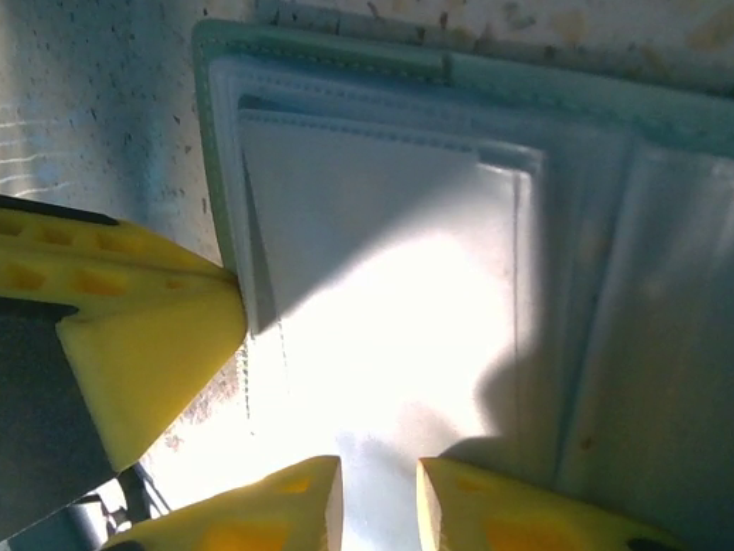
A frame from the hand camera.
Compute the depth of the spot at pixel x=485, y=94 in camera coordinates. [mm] Roughly 67mm
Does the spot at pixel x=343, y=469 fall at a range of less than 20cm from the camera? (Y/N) Y
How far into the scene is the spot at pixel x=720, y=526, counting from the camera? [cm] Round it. Roughly 6cm
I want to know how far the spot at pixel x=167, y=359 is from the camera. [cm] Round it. Roughly 11cm
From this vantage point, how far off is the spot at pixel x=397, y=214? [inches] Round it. Roughly 3in
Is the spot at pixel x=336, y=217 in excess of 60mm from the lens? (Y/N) Y
